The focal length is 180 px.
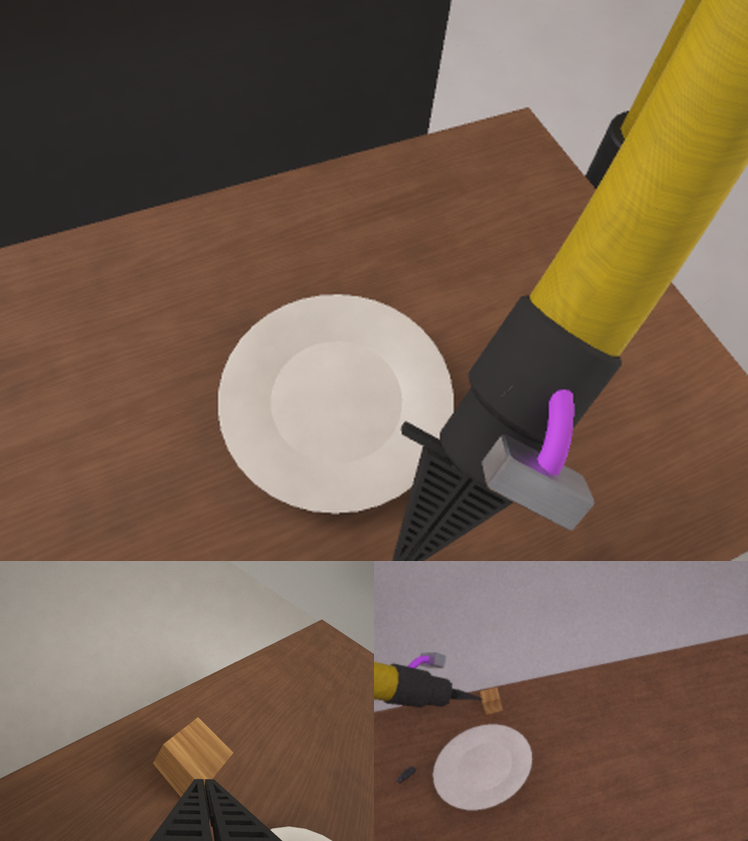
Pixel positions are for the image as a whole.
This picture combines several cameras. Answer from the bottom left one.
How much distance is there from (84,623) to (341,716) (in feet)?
4.900

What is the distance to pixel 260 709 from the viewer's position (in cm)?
26.5

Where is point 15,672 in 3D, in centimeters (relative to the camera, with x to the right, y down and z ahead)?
(-84.3, -14.3, 89.2)

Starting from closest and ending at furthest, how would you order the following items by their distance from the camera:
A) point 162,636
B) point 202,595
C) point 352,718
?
point 352,718 → point 162,636 → point 202,595

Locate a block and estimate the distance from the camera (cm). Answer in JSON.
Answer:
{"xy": [191, 755], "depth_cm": 13.7}

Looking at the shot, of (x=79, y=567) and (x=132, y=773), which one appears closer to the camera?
(x=132, y=773)

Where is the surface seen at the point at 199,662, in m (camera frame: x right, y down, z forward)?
(0.100, -0.304, 1.437)

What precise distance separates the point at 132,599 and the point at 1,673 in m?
1.212

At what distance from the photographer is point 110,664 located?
112.1 cm

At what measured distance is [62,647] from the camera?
108.0cm

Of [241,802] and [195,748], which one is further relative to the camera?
[241,802]

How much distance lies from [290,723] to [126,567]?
8.362 ft

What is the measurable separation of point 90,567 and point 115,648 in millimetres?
1228

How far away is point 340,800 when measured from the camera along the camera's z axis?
8.33 inches

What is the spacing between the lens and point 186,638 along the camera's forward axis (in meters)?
1.591

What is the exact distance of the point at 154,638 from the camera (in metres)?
1.438

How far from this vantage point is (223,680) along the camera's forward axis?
0.278 metres

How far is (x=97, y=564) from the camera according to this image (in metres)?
1.895
